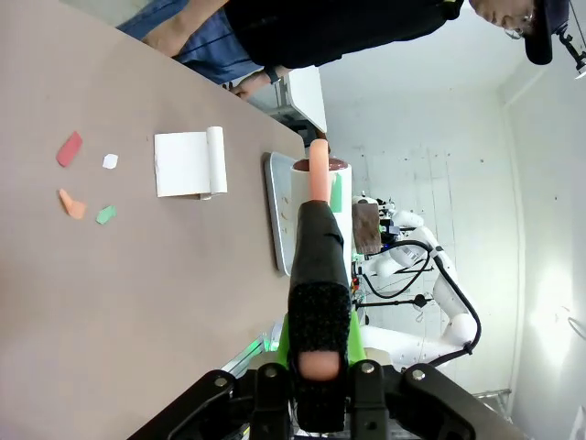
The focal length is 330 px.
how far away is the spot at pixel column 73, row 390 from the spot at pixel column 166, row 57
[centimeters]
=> 54.9 cm
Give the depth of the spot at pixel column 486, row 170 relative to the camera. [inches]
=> 129.3 in
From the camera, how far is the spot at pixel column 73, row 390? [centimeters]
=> 29.7 cm
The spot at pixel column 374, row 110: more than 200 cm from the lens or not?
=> Yes
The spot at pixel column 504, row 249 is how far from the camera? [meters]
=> 3.253 m
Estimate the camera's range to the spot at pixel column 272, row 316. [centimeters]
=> 87.2 cm
